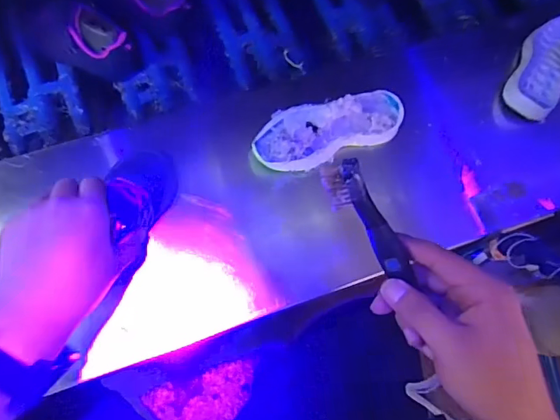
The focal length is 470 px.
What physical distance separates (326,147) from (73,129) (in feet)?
0.969

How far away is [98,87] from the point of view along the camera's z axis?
55.2cm

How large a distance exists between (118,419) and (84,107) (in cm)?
39.1

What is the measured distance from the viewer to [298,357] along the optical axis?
62.9cm

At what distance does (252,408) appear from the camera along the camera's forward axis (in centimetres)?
62.0

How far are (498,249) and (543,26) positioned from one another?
32.7 centimetres

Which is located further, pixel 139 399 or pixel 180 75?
pixel 139 399

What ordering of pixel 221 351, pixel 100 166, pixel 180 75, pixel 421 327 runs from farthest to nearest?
pixel 221 351, pixel 180 75, pixel 100 166, pixel 421 327

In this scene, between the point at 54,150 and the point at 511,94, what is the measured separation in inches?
20.93

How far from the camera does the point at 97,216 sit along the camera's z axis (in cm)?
35.7

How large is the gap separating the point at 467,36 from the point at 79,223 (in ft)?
1.768

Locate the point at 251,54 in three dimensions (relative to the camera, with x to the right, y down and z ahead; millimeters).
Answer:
(-39, -204, 608)

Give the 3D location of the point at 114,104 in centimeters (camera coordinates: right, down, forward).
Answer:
(-20.2, -12.8, 55.0)

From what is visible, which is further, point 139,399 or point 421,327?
point 139,399

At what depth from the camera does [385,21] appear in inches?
26.12

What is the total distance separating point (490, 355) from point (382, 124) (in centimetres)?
28.3

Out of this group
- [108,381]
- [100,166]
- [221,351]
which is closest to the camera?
[100,166]

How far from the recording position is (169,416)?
1.097m

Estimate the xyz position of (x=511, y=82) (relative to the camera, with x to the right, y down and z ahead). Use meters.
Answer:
(0.277, -0.154, 0.588)

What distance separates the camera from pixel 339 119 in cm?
52.6

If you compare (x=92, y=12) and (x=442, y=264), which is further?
(x=92, y=12)

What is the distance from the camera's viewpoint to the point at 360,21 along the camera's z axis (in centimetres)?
66.8

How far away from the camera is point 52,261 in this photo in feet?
1.082
